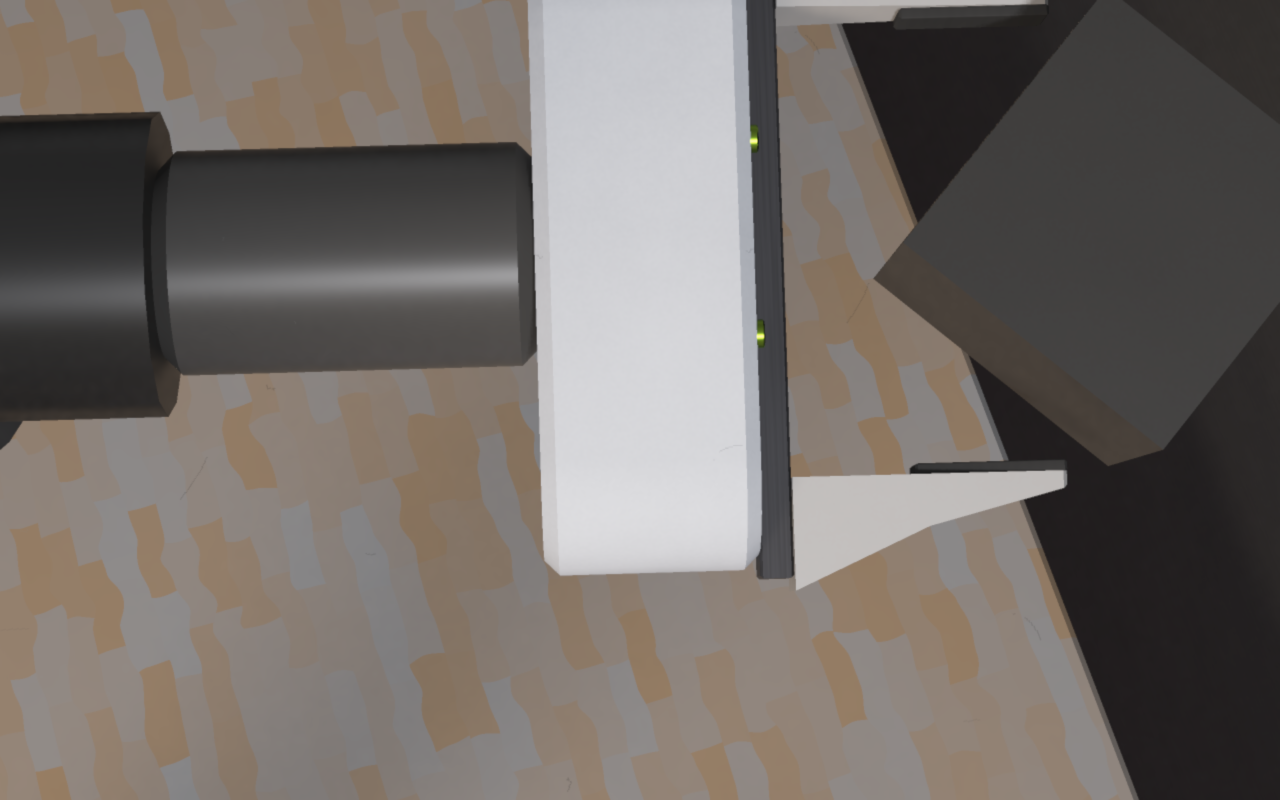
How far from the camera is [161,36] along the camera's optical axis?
1.007 metres

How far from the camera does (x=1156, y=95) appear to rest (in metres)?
0.533

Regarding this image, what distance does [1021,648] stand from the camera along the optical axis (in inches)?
36.14

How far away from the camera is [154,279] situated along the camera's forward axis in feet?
1.769

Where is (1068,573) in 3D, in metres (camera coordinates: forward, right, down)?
(1.246, 0.171, 0.069)

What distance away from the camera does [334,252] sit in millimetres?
537

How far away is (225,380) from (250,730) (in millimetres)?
114

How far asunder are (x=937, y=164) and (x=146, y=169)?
77.5cm

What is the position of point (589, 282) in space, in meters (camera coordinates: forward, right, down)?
(0.534, -0.009, -0.020)

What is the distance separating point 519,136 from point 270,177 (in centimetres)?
45.3

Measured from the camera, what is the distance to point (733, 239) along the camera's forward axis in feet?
1.756

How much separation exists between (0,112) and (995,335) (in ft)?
1.728

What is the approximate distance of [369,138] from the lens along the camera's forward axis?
3.251ft

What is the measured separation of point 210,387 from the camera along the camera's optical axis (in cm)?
95.3

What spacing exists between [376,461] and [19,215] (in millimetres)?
416

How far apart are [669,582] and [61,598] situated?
0.180 m

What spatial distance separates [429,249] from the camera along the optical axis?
0.537 m

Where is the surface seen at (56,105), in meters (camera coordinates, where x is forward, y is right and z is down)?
(0.995, -0.186, -0.094)
